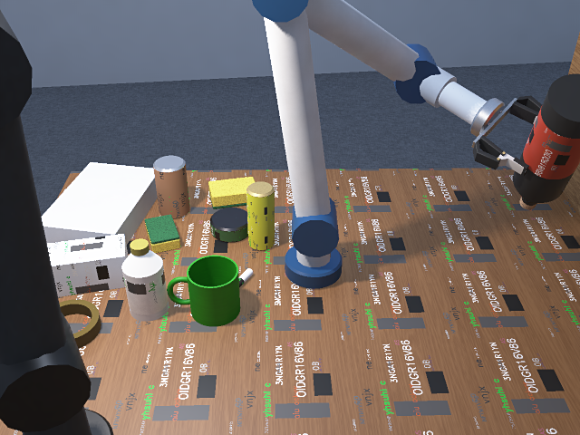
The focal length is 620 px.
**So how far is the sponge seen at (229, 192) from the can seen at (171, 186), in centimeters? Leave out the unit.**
13.5

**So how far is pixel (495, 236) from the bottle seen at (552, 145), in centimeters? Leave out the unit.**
37.4

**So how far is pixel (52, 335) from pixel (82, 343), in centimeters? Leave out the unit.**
34.7

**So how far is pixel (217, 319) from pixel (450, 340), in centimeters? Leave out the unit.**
39.5

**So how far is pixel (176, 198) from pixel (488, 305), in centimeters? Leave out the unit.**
65.1

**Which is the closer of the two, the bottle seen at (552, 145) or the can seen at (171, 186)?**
bottle

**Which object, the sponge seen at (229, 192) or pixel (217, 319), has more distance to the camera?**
sponge seen at (229, 192)

